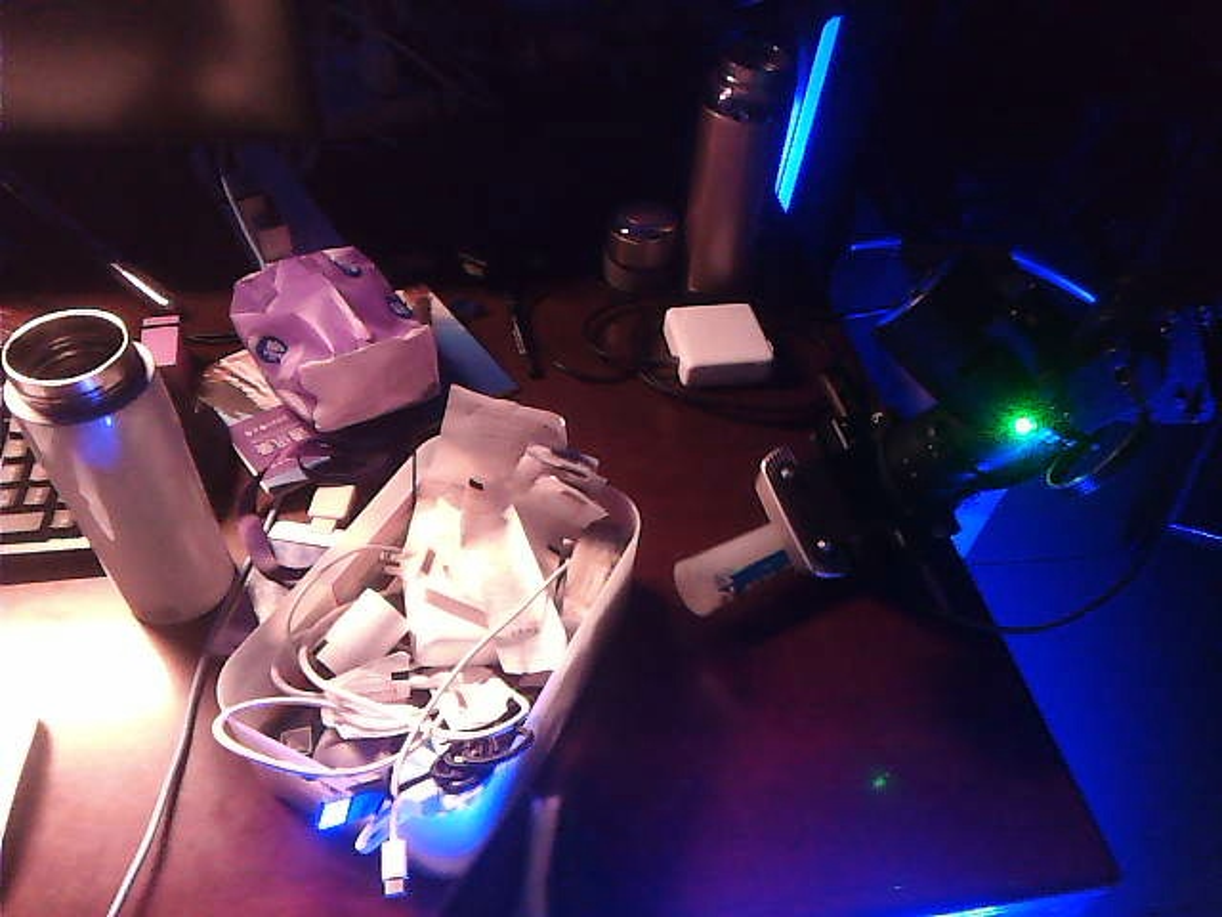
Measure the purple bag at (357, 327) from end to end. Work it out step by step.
Actual span: about 12.1 cm
Edges: (258, 362), (412, 309)
Span in pixels = sqrt((412 - 258)^2 + (362 - 309)^2) = 163 px
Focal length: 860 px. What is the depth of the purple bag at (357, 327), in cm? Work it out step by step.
Depth = focal length * actual span / span in pixels = 860 * 12.1 / 163 = 63.8 cm
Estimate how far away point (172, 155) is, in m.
0.840
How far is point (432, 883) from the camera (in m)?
0.455
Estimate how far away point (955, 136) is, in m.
1.715
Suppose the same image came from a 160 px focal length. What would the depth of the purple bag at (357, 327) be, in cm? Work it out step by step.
Depth = focal length * actual span / span in pixels = 160 * 12.1 / 163 = 11.9 cm
